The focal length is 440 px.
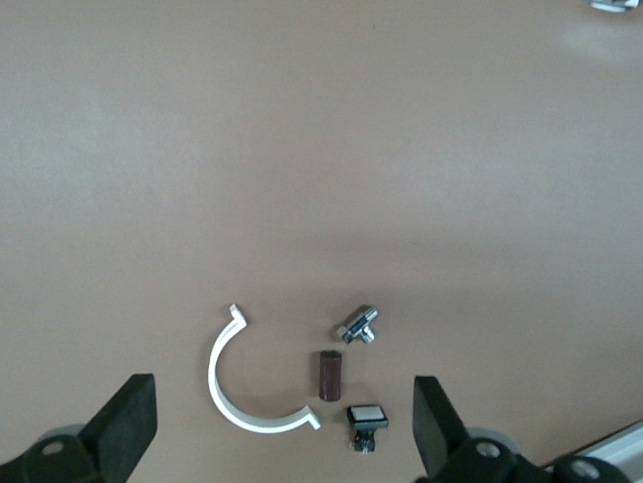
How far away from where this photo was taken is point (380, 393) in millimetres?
622

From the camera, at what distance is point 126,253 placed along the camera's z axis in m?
0.54

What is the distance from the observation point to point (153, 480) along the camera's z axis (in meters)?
0.57

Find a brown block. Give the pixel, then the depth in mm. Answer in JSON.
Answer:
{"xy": [330, 374], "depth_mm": 576}

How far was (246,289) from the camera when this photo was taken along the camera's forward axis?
0.57m

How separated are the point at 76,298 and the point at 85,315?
2.4 centimetres

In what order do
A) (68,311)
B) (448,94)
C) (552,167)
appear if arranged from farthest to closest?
(552,167) → (448,94) → (68,311)

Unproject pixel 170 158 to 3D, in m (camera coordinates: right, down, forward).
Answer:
(-0.186, -0.101, 0.532)

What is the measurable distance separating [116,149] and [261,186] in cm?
17.9

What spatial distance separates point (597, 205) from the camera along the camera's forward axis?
0.66 m

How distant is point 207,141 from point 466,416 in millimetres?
535

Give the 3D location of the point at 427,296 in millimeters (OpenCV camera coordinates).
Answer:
(149, 77, 619)

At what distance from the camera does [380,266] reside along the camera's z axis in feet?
1.97

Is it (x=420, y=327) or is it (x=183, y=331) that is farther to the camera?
(x=420, y=327)

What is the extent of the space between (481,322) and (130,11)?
61.6 centimetres

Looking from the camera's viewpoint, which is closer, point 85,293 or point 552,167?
point 85,293

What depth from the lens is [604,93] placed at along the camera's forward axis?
63.6cm

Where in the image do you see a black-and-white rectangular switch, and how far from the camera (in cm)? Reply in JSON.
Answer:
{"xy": [366, 420], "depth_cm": 59.1}

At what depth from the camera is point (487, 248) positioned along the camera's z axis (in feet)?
2.06
